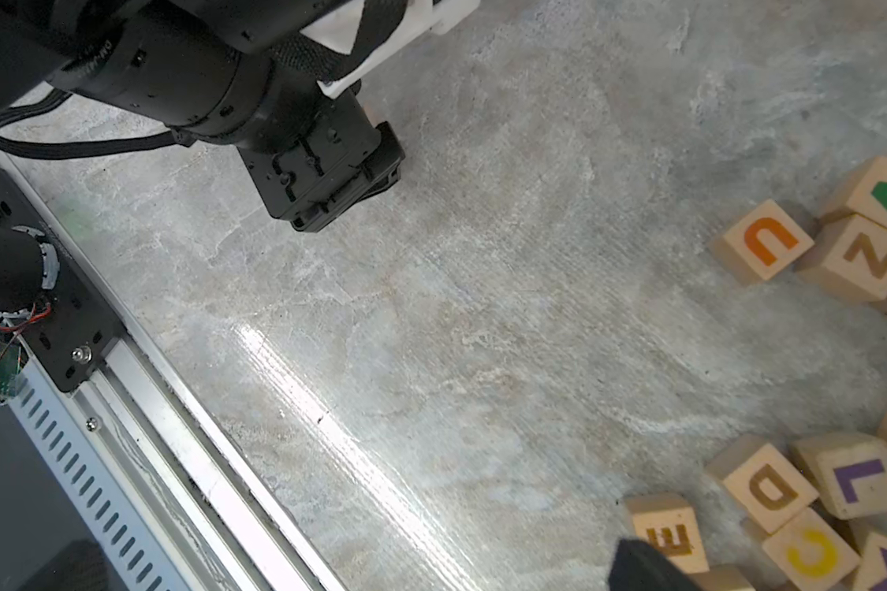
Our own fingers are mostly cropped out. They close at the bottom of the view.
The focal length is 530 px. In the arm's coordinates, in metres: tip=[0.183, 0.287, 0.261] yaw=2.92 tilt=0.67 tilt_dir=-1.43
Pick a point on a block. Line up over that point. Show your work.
Block: pixel (750, 467)
Going straight down, the gripper lands at: (479, 417)
Error right in the image ≈ 0.136 m
Error up in the image ≈ -0.015 m
Image right, in the arm's axes = (cos(yaw), sin(yaw)) = (cos(2.92), sin(2.92)) = (-0.976, 0.220)
Image up, in the arm's axes = (-sin(yaw), cos(yaw)) = (-0.220, -0.976)
Move = error right × image right + error up × image up = 0.136 × (-0.976, 0.220) + (-0.015) × (-0.220, -0.976) = (-0.129, 0.045) m
Goal = tip + move = (0.183, 0.287) + (-0.129, 0.045) = (0.054, 0.332) m
Length of the move = √((-0.129)² + 0.045²) = 0.137 m
Already lined up (within 0.02 m)? 0.137 ≥ 0.02, so no
